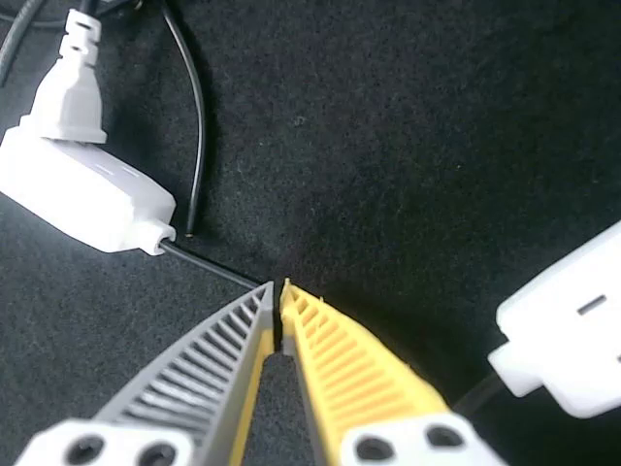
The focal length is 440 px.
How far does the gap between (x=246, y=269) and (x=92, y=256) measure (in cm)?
6.1

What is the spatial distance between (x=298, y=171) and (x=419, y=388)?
2.91 inches

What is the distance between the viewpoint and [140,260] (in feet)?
0.503

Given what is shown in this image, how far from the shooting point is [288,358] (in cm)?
13.6

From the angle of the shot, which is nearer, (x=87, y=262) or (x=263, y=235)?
(x=263, y=235)

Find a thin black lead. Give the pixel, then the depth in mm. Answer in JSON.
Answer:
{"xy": [209, 267], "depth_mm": 139}

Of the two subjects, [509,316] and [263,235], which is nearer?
[509,316]

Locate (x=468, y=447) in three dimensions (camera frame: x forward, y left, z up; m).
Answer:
(0.069, -0.026, -0.034)

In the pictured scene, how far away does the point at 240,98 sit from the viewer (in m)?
0.142

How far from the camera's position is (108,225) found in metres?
0.129

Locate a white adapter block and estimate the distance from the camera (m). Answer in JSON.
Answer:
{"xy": [88, 199], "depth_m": 0.129}

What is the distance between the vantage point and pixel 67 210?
13.0cm

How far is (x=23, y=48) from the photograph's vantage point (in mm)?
171

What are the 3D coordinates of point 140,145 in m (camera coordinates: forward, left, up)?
(0.154, 0.056, 0.029)

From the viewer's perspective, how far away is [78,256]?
0.531ft

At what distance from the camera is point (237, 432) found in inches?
3.52

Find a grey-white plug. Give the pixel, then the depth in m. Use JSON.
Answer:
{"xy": [73, 79], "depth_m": 0.136}

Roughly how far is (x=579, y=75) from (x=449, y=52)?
0.108 ft

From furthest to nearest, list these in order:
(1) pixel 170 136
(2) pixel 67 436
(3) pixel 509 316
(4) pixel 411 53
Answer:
1. (1) pixel 170 136
2. (4) pixel 411 53
3. (3) pixel 509 316
4. (2) pixel 67 436

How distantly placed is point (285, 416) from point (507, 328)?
7.1cm
